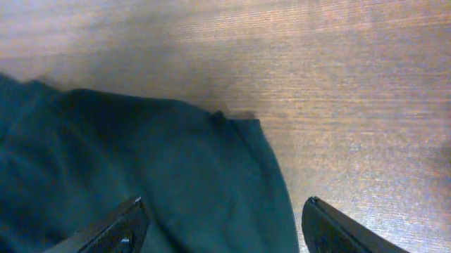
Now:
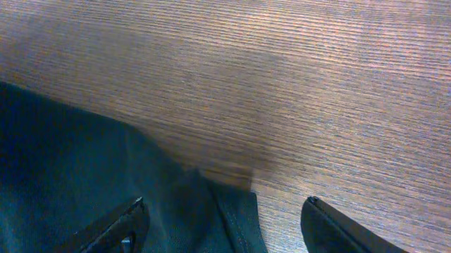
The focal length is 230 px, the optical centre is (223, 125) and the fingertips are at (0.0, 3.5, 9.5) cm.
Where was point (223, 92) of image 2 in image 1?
[229, 67]
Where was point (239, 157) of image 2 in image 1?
[245, 103]
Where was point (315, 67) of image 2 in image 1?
[282, 39]
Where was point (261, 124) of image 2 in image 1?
[255, 81]
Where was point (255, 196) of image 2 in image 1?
[259, 121]
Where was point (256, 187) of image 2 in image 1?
[259, 118]
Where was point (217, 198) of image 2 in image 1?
[236, 128]
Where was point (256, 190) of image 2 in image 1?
[259, 119]
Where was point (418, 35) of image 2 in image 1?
[343, 5]
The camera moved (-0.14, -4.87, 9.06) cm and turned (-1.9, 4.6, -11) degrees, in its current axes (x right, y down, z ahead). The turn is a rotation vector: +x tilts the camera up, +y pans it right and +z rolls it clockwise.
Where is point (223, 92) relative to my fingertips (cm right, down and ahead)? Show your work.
Same point in image 1: (229, 67)
Lens distortion: small
With the camera's turn undone = (229, 67) rotated by (1.9, -4.6, 11) degrees = (222, 59)
Disparity in y = 59 - 92 = -33 px
Pixels from centre = 59 - 125 = -66 px
Depth = (focal length * move down - pixels from centre * move ahead) / disparity = (230 * (-4.87) - (-66) * 9.06) / (-33) = (-1120.1 - (-597.96)) / (-33) = -522.14 / (-33) = 15.8 cm
Right of the camera = (x - centre x) * depth / focal length = (223 - 223) * 15.8 / 230 = 0.0 cm
Down from the camera = (y - centre y) * depth / focal length = (92 - 125) * 15.8 / 230 = -2.3 cm
Offset = (right, down, depth) - fingertips = (0.0, -2.3, 15.8) - (0.0, 3.5, 9.5) = (0.0, -5.8, 6.3) cm
Between the fingers? no
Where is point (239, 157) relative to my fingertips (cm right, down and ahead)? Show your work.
Same point in image 1: (245, 103)
Lens distortion: small
With the camera's turn undone = (245, 103) rotated by (1.9, -4.6, 11) degrees = (231, 98)
Disparity in y = 98 - 157 = -59 px
Pixels from centre = 98 - 125 = -27 px
Depth = (focal length * move down - pixels from centre * move ahead) / disparity = (230 * (-4.87) - (-27) * 9.06) / (-59) = (-1120.1 - (-244.62)) / (-59) = -875.48 / (-59) = 14.8 cm
Right of the camera = (x - centre x) * depth / focal length = (239 - 223) * 14.8 / 230 = 1.0 cm
Down from the camera = (y - centre y) * depth / focal length = (157 - 125) * 14.8 / 230 = 2.1 cm
Offset = (right, down, depth) - fingertips = (1.0, 2.1, 14.8) - (0.0, 3.5, 9.5) = (1.0, -1.4, 5.3) cm
Between the fingers? no
